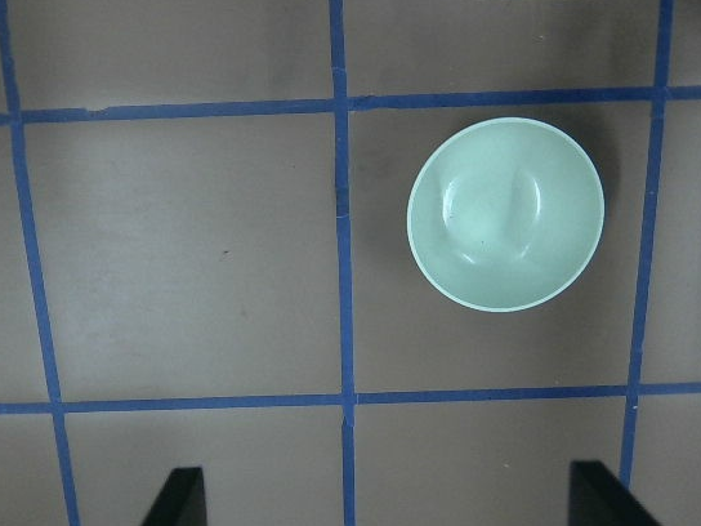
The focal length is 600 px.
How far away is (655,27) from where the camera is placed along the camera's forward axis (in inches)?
17.22

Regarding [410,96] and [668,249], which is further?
[668,249]

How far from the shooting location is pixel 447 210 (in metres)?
0.460

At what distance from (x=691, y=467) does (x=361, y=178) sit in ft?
1.246

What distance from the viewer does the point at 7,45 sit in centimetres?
43.1

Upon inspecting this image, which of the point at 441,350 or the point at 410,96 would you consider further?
the point at 441,350

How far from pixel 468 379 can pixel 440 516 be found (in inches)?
5.18

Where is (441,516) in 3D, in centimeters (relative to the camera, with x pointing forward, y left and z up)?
(52.9, -8.0, -22.3)

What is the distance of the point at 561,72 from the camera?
444 millimetres

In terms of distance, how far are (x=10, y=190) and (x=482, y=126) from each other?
0.353 metres

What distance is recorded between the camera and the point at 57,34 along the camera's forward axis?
0.430 m

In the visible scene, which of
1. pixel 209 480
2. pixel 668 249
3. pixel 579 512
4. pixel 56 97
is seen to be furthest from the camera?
pixel 209 480

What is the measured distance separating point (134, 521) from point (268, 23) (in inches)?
16.99

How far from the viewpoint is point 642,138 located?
0.455 meters

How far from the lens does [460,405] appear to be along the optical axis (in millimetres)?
503

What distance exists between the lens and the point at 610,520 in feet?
0.405

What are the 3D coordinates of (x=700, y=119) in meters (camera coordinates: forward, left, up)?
(0.453, -0.262, 0.108)

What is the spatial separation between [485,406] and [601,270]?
14.6cm

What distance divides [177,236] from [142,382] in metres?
0.128

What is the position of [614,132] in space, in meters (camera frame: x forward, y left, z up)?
(0.454, -0.198, 0.099)

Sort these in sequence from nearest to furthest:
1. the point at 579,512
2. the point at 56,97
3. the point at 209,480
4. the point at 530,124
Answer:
the point at 579,512, the point at 530,124, the point at 56,97, the point at 209,480

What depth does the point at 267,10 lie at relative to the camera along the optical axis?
16.88 inches
